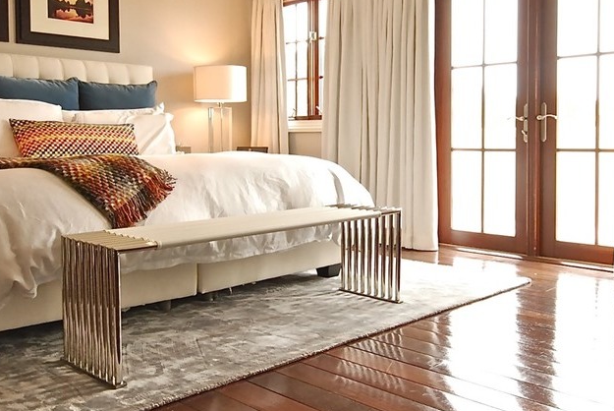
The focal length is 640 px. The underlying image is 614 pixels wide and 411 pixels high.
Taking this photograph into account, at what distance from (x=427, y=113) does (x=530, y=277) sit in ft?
4.59

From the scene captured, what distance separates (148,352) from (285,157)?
4.56 ft

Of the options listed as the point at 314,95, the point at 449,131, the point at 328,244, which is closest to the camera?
the point at 328,244

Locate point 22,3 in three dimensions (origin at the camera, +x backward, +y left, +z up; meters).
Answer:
(-4.44, 1.98, 1.41)

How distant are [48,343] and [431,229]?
2.73 metres

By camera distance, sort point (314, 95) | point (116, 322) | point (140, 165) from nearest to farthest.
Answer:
point (116, 322) → point (140, 165) → point (314, 95)

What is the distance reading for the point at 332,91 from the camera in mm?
5098

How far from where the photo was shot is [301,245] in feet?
11.1

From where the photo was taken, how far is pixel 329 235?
3437 mm

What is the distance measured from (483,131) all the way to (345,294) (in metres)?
1.81

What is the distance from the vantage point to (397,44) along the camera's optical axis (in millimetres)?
4621

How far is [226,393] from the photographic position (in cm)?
209

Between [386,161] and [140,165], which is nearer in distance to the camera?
[140,165]

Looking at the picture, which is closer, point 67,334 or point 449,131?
point 67,334

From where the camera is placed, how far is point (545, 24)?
401 cm

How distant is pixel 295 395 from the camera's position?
207 cm

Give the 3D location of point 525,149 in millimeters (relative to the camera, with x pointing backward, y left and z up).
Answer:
(-4189, -1440, 367)

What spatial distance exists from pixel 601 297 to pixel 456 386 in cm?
149

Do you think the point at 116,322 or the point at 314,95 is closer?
the point at 116,322

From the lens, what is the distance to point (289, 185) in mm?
3326

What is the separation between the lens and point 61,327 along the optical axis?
282 cm

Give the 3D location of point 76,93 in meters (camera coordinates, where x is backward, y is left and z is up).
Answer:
(-4.36, 1.56, 0.76)

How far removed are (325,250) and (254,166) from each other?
656 mm
